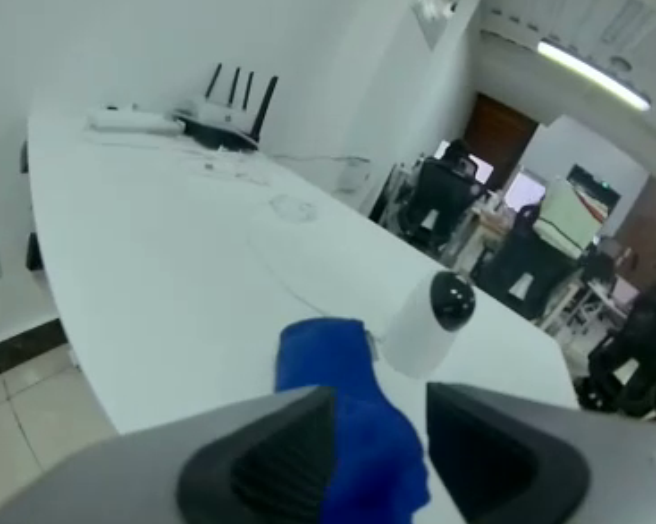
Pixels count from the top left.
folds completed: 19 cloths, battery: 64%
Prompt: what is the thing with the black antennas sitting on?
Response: it's sitting on the white table, near the wall.

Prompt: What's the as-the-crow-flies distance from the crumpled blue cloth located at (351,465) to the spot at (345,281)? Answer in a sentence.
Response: Going straight from the crumpled blue cloth located at (351,465) to the spot at (345,281) covers 268 millimetres.

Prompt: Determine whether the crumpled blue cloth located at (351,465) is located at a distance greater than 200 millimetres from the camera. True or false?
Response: False.

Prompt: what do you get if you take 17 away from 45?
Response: it's 28

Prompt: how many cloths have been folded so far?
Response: 19 cloths have been folded so far.

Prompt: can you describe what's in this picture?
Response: a gripper is reaching over a white table in an office, with a blue cloth, a white object with a glossy black end and a device with antennas on it, and desks and chairs in the background.

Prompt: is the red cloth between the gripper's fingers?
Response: the cloth there is blue, not red.

